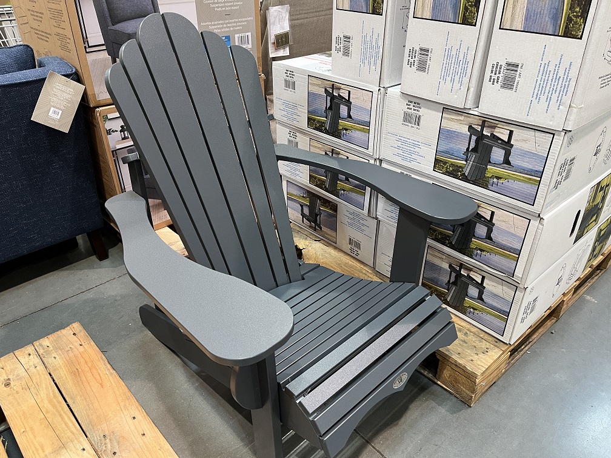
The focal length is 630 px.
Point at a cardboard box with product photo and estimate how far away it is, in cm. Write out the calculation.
Location: (111, 163)
Opposite edges: (90, 109), (156, 229)
Size in pixels = √((156 − 90)² + (229 − 109)²) = 137 px
True size ≈ 48.9 cm
Depth = focal length × true size / size in pixels = 630 × 48.9 / 137 = 224.9 cm
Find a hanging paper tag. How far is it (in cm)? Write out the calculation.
Location: (58, 102)
Opposite edges: (50, 126), (66, 77)
Size in pixels = √((66 − 50)² + (126 − 77)²) = 52 px
True size ≈ 17.1 cm
Depth = focal length × true size / size in pixels = 630 × 17.1 / 52 = 207.2 cm
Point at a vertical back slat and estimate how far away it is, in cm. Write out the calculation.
Location: (227, 152)
Opposite edges: (173, 13), (273, 287)
Size in pixels = √((273 − 173)² + (287 − 13)²) = 292 px
True size ≈ 80.4 cm
Depth = focal length × true size / size in pixels = 630 × 80.4 / 292 = 173.5 cm
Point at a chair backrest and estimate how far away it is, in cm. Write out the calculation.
Location: (208, 147)
Opposite edges: (150, 17), (270, 289)
Size in pixels = √((270 − 150)² + (289 − 17)²) = 297 px
True size ≈ 80.4 cm
Depth = focal length × true size / size in pixels = 630 × 80.4 / 297 = 170.5 cm
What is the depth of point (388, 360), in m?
1.56
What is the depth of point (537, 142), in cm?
157.8
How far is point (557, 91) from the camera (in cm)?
150.4
